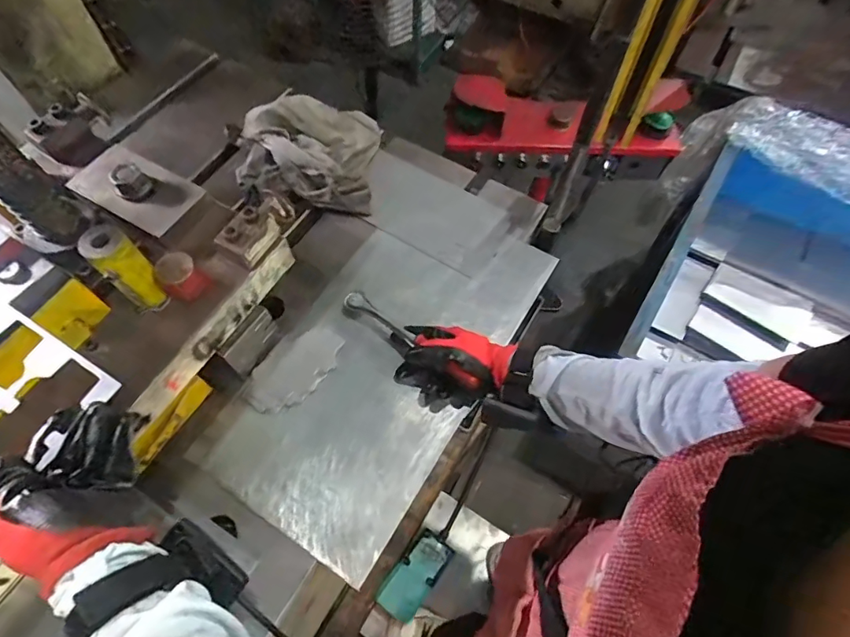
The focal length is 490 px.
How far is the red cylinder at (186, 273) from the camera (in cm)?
52.1
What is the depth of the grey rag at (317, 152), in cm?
76.3
